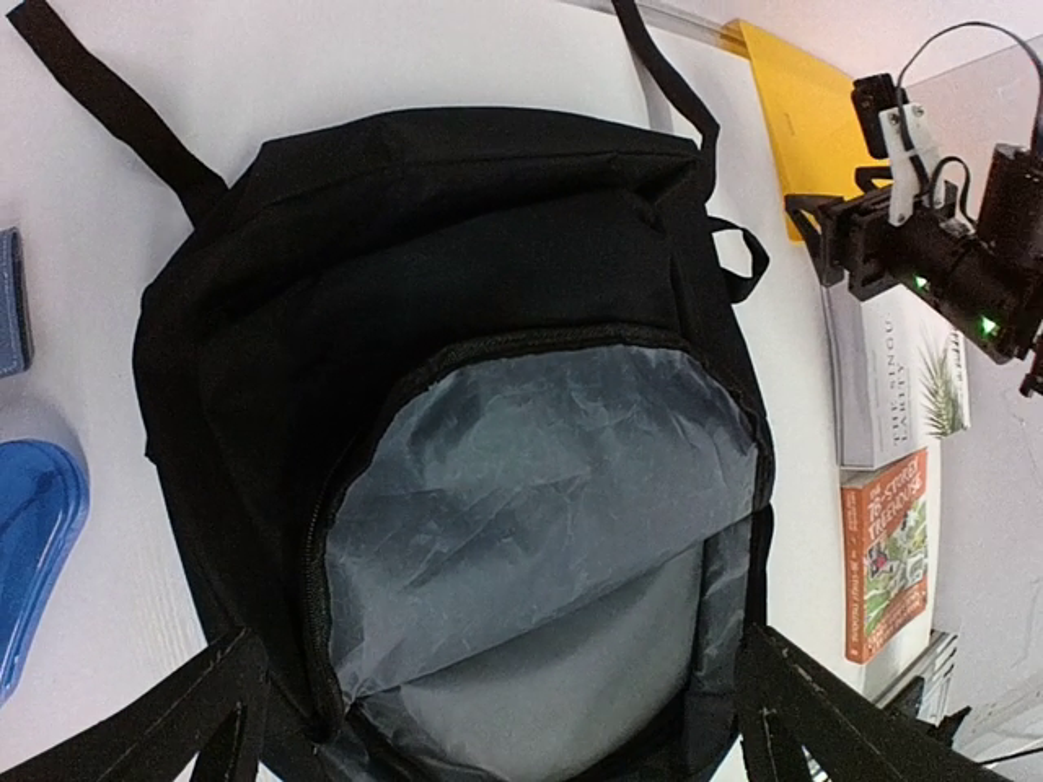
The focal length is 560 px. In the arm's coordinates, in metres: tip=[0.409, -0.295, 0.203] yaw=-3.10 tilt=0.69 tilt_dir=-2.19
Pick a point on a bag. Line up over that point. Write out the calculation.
Bag: at (450, 395)
Going straight down, the gripper lands at: (363, 539)
Gap right in the picture ≈ 0.034 m
Gap up in the picture ≈ 0.057 m
Picture right, in the arm's axes = (cos(yaw), sin(yaw)) = (cos(-3.10), sin(-3.10)) = (-0.999, -0.042)
Picture up, in the arm's axes = (-sin(yaw), cos(yaw)) = (0.042, -0.999)
Move = gap right * picture right + gap up * picture up = 0.034 * (-0.999, -0.042) + 0.057 * (0.042, -0.999) = (-0.032, -0.058) m
New position = tip + move = (0.409, -0.295) + (-0.032, -0.058) = (0.377, -0.353) m
Length of the move = sqrt((-0.032)^2 + (-0.058)^2) = 0.066 m
Lined up before moving (within 0.02 m)? 0.066 >= 0.02, so no
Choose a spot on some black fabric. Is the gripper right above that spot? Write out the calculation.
Black fabric: at (385, 240)
Going straight down, the gripper lands at: (363, 539)
Gap right in the picture ≈ 0.009 m
Gap up in the picture ≈ 0.122 m
Picture right, in the arm's axes = (cos(yaw), sin(yaw)) = (cos(-3.10), sin(-3.10)) = (-0.999, -0.042)
Picture up, in the arm's axes = (-sin(yaw), cos(yaw)) = (0.042, -0.999)
Move = gap right * picture right + gap up * picture up = 0.009 * (-0.999, -0.042) + 0.122 * (0.042, -0.999) = (-0.004, -0.122) m
New position = tip + move = (0.409, -0.295) + (-0.004, -0.122) = (0.405, -0.417) m
Length of the move = sqrt((-0.004)^2 + (-0.122)^2) = 0.122 m
Lined up (within 0.02 m)? 0.122 >= 0.02, so no
